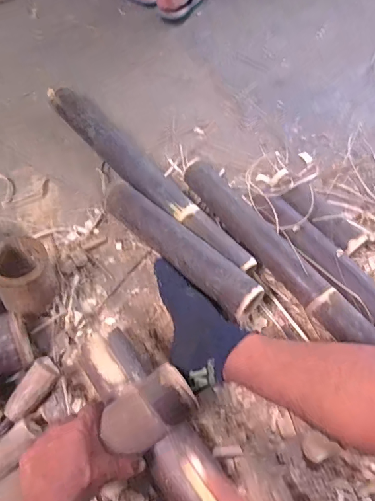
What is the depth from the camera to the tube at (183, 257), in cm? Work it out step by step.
Opposite edges: (111, 186), (254, 308)
Actual span across the line of sight ≈ 32.4 cm
Span in pixels = √((254 − 111)² + (308 − 186)²) = 188 px
Focal length ≈ 400 px
Depth = focal length × actual span ÷ span in pixels = 400 × 32.4 ÷ 188 = 68.9 cm
